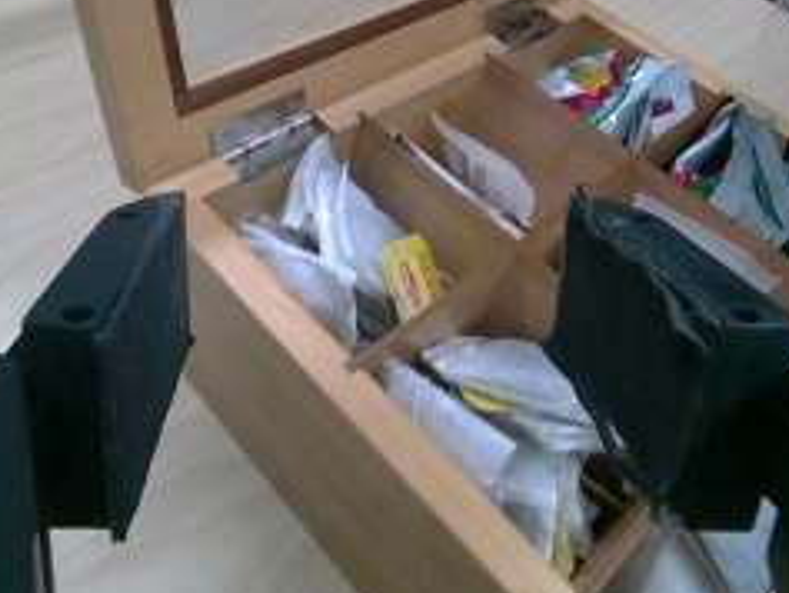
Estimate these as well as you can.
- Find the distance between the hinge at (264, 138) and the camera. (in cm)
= 23.3
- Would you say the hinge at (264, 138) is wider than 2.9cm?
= no
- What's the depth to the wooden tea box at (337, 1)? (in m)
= 0.249
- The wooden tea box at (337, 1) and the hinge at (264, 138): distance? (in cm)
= 5.7
